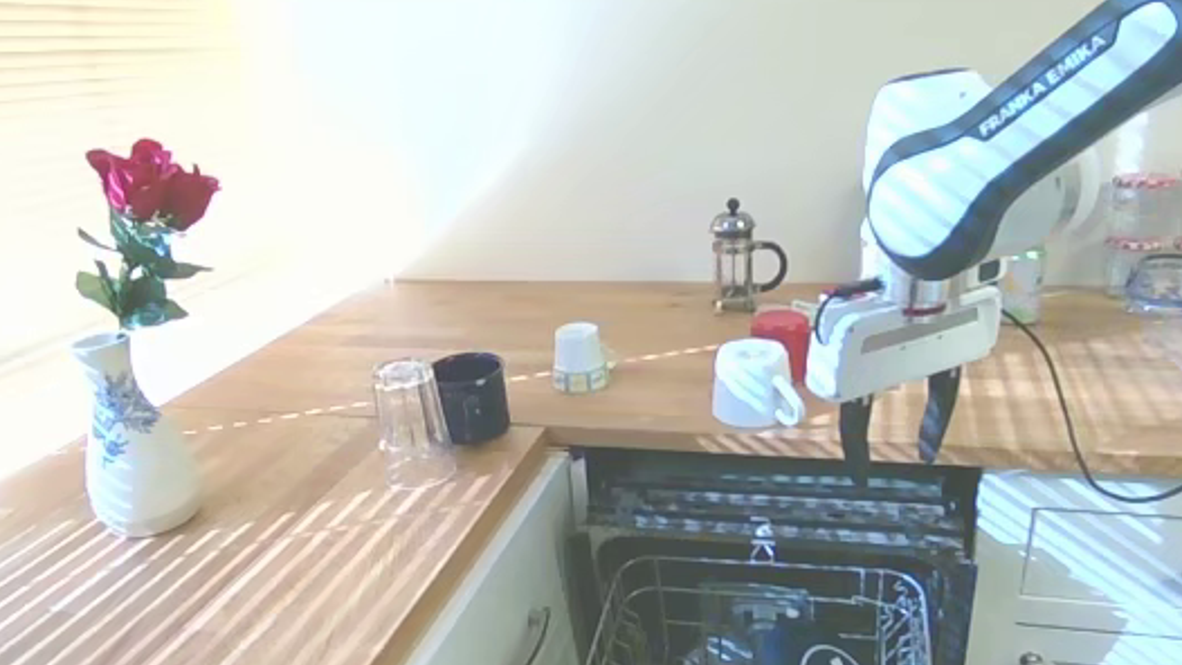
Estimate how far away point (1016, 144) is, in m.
0.536
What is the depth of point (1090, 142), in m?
0.519
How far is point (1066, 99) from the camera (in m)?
0.511
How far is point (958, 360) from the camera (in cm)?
80.0
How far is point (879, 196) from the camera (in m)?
0.608
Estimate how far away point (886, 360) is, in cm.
75.7
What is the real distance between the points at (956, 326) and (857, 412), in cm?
11.9
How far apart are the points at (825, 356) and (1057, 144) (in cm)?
25.4
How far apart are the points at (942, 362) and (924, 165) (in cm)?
25.9
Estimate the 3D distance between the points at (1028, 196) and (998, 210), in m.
0.051
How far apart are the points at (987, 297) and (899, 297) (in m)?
0.109
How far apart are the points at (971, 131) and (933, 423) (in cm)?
34.5
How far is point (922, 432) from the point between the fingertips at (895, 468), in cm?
4.6
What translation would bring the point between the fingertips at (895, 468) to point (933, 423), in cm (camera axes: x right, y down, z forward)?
3.5, -4.2, -0.2
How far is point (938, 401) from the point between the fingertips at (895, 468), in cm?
7.3
